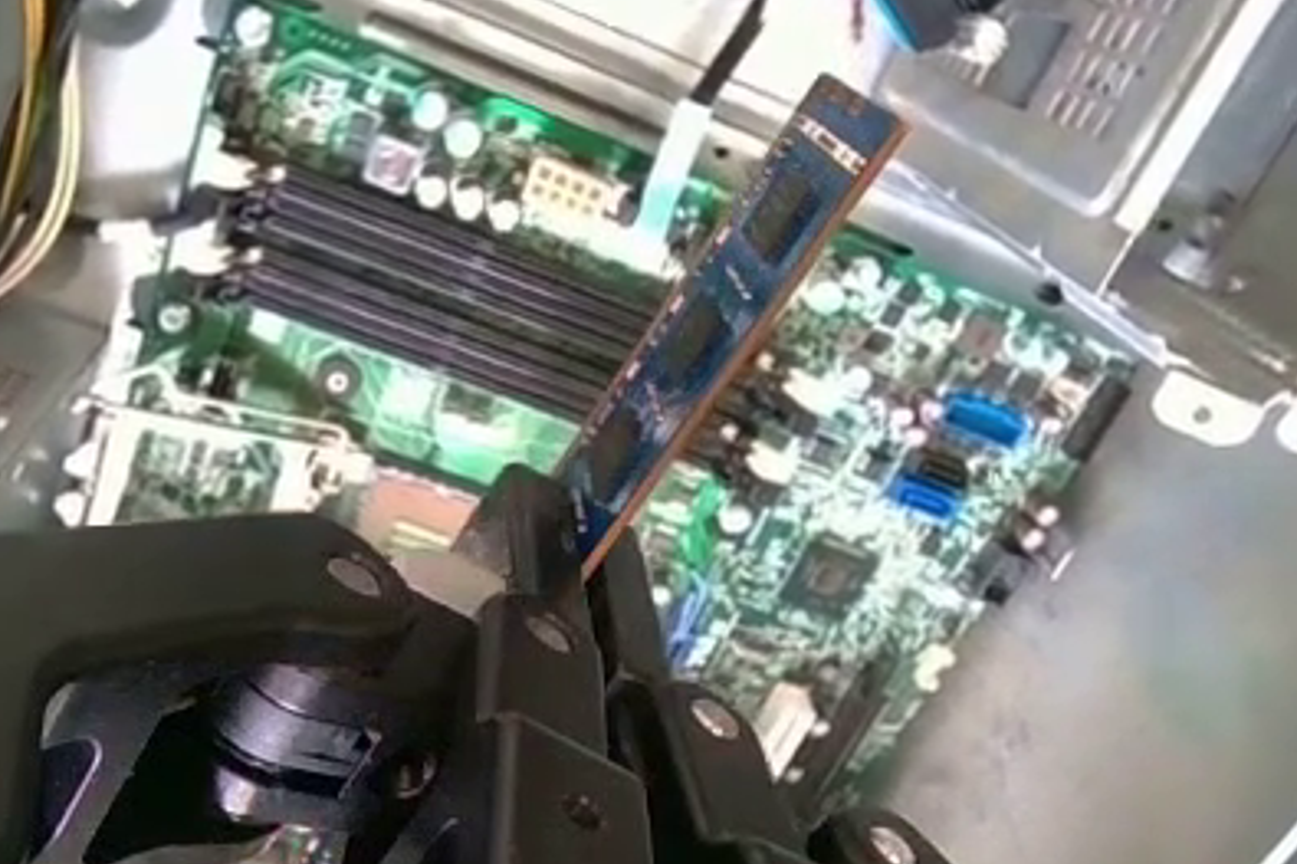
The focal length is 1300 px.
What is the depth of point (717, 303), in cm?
14.3
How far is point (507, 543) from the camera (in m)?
0.14
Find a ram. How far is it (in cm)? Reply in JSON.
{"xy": [740, 307], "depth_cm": 13.9}
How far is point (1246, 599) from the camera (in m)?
0.28
